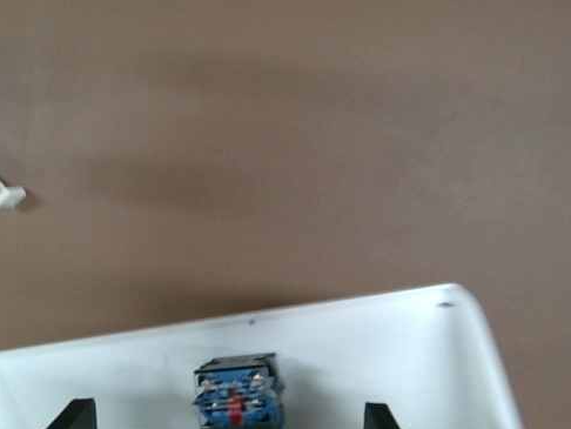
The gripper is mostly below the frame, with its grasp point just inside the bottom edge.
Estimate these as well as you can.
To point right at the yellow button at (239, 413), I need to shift 0.0cm to the right and 1.7cm down.
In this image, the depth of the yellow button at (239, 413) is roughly 19.7cm.
